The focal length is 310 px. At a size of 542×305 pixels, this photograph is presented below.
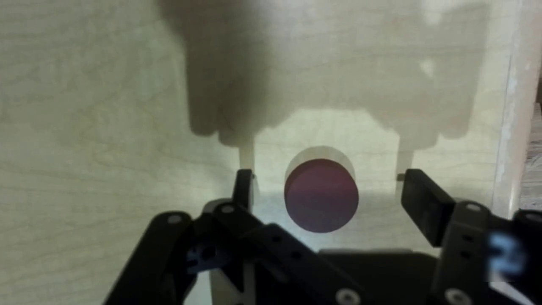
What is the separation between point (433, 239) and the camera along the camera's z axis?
134mm

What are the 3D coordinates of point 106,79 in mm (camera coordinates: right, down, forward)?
(-86, -38, 161)

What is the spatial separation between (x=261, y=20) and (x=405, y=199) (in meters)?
0.12

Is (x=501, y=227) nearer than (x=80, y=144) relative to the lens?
Yes

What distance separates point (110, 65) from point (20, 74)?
0.05 metres

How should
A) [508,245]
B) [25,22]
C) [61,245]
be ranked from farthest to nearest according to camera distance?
[61,245], [25,22], [508,245]

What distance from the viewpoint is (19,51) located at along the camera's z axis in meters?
0.16

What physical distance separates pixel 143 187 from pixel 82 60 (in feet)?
0.24

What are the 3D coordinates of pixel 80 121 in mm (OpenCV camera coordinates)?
(-103, -17, 166)

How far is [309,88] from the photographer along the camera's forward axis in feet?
0.53

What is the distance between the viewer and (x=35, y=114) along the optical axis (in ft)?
0.54

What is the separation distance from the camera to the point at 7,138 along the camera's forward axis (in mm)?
168

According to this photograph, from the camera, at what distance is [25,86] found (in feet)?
0.53

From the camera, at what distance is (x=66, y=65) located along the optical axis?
15.9cm

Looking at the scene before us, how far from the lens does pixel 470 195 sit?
178mm

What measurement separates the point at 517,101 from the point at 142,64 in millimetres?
198

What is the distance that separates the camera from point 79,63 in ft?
0.52

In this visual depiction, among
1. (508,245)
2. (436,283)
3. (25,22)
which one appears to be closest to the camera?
(436,283)

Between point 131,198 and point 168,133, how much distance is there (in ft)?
0.15

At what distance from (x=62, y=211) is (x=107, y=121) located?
0.06 meters

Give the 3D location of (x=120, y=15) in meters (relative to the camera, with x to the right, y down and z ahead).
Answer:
(-0.075, -0.068, 0.153)

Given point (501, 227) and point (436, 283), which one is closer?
point (436, 283)

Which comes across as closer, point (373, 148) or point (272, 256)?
point (272, 256)
